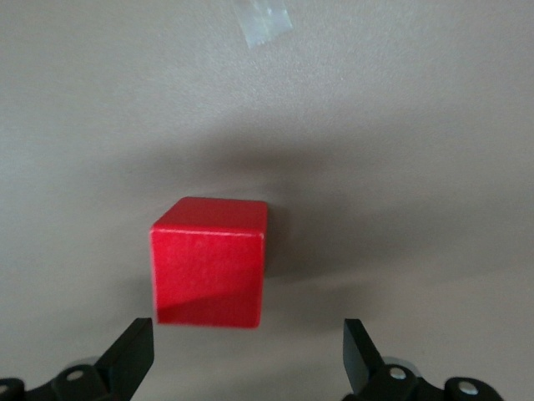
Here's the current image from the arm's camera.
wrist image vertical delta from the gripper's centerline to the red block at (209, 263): Up by 3.8 centimetres.
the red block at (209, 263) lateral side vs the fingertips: Left.
